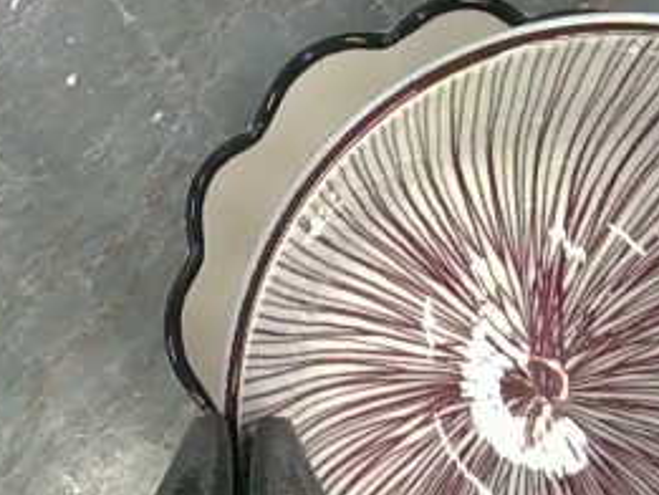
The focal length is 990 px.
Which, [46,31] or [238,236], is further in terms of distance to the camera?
[46,31]

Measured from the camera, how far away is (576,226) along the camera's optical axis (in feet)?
0.56

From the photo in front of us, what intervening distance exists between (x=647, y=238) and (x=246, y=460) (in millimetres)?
81

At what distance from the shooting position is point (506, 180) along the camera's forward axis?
167mm

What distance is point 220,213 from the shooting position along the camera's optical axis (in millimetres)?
223

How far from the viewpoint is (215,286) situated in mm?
222

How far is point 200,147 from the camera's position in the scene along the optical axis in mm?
268

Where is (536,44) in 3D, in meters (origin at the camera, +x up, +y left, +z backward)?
(0.030, -0.031, -0.152)

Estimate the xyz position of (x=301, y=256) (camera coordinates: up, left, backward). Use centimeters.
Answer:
(-0.2, 0.5, -15.9)

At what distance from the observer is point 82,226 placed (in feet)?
0.87

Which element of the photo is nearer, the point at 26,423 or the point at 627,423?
the point at 627,423

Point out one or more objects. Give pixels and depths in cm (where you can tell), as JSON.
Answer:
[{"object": "striped bowl", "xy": [624, 339], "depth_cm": 17.8}, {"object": "scalloped black-rimmed bowl", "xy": [284, 178]}]

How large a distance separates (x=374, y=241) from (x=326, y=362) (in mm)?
22

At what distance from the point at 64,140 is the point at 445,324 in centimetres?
13.7

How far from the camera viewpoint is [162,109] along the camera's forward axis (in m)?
0.27

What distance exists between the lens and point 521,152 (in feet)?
0.54

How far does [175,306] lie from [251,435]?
8.1 cm

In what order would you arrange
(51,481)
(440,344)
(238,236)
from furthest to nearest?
(51,481), (238,236), (440,344)
